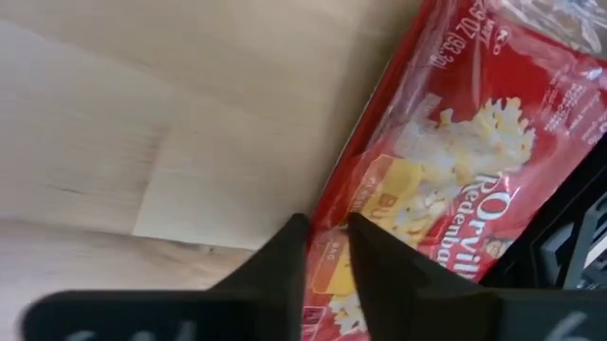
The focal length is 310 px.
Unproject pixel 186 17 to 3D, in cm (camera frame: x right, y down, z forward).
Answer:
(-2.6, -3.6, 7.0)

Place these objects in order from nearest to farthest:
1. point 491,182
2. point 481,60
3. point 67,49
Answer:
point 67,49, point 481,60, point 491,182

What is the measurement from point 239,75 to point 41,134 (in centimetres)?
4.8

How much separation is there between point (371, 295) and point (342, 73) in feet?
0.201

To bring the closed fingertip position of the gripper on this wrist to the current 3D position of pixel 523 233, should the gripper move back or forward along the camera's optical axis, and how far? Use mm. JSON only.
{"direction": "forward", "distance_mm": 40}

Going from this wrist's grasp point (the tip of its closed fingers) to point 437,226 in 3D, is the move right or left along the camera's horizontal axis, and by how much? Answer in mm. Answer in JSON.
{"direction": "right", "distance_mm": 44}

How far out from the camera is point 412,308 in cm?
5.8

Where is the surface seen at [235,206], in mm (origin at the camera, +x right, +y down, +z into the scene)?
(-21, 11, 98)

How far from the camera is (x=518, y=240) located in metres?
0.149

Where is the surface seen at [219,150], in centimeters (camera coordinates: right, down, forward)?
(-2.3, -0.6, 8.7)

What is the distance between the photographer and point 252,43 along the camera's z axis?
7.6 cm

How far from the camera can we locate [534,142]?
0.116 metres

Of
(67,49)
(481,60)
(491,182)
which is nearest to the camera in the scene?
(67,49)

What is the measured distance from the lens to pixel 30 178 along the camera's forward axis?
0.244 ft

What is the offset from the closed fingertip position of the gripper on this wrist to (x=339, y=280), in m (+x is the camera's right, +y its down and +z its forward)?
(0.004, 0.024, 0.011)

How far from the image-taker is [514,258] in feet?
0.492

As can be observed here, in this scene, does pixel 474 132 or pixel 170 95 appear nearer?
pixel 170 95

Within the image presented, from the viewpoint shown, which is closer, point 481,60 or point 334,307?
point 481,60

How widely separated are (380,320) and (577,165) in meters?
0.128

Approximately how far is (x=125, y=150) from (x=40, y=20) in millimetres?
31

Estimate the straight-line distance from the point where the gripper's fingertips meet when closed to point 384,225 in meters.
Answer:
0.022

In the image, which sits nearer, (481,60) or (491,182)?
(481,60)

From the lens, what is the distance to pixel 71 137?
0.241 feet

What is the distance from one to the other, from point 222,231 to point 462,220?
0.312 ft

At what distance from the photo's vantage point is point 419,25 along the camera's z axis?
88 mm

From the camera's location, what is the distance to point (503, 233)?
5.37 inches

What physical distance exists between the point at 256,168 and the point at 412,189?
0.186 feet
